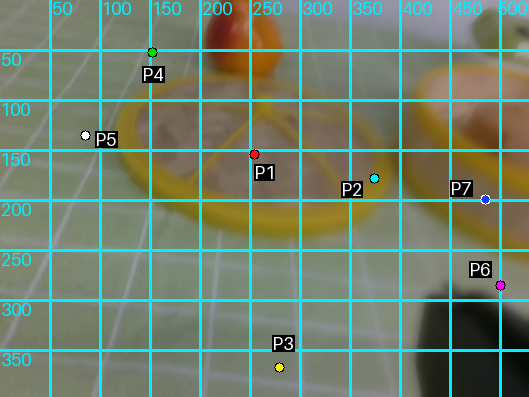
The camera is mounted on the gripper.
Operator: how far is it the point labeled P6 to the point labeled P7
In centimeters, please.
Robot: 6.1
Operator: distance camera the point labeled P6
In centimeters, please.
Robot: 33.7
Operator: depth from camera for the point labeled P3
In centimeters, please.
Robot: 25.4
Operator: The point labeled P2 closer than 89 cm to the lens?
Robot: yes
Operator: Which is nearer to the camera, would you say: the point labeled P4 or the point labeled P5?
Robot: point labeled P5
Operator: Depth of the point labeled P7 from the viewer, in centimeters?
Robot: 35.3
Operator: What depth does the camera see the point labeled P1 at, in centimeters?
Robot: 35.5
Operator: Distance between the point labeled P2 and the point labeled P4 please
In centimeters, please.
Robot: 27.8
